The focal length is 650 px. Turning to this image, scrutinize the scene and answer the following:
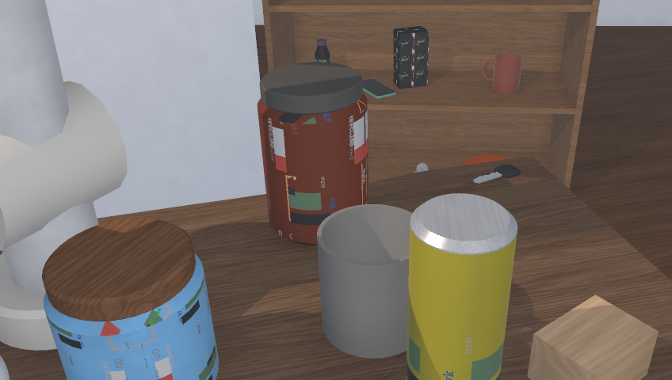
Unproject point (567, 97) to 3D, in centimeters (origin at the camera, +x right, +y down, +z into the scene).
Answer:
(68.3, -27.3, 193.1)

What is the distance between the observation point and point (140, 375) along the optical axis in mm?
358

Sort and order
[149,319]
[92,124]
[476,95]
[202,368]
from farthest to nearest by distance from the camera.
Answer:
[476,95]
[92,124]
[202,368]
[149,319]

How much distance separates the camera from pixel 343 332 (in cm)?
42.6

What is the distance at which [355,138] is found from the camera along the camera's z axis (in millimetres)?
506

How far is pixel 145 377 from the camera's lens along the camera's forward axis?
36.0 cm

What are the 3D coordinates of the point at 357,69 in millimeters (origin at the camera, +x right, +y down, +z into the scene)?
(71, -410, 2216)

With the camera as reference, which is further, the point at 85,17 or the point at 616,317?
the point at 85,17

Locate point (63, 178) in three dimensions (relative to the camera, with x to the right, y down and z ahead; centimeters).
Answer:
(-17.1, -0.7, 40.8)

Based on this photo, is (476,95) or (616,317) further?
(476,95)

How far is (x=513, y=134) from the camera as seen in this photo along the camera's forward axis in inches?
88.68

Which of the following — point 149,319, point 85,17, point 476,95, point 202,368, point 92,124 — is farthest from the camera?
point 476,95

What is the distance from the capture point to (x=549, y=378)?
15.47 inches

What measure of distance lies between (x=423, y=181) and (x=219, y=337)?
10.60 inches

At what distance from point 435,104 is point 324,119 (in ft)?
4.87

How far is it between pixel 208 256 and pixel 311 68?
0.18 m

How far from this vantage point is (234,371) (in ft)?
1.39

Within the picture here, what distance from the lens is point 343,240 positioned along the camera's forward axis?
0.46m

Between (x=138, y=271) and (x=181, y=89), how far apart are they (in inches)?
59.27

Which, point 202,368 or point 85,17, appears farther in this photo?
point 85,17

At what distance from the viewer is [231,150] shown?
191.4 centimetres

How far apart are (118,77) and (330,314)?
4.859ft

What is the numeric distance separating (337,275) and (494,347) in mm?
108
